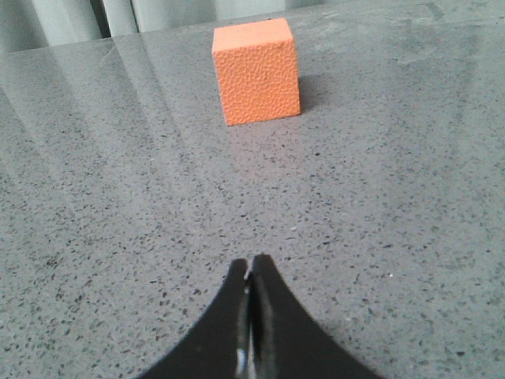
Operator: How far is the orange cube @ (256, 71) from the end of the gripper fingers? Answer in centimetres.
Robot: 20.3 centimeters
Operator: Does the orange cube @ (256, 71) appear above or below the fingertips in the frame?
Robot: above
